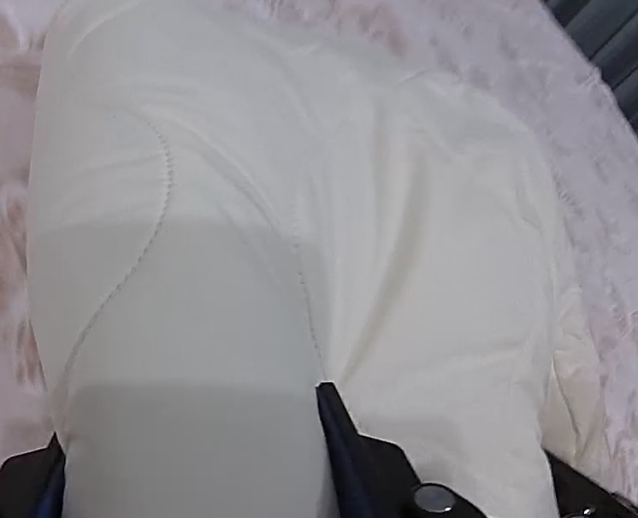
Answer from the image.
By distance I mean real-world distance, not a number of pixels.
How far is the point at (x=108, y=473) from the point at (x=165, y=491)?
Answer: 1.1 cm
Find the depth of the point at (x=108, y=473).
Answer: 8.5 cm
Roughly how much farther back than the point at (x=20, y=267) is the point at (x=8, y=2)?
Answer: 8.0 cm
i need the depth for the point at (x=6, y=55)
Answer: 28.4 cm
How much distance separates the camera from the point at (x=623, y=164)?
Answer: 87.7 cm
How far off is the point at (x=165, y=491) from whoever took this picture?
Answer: 8.4 cm
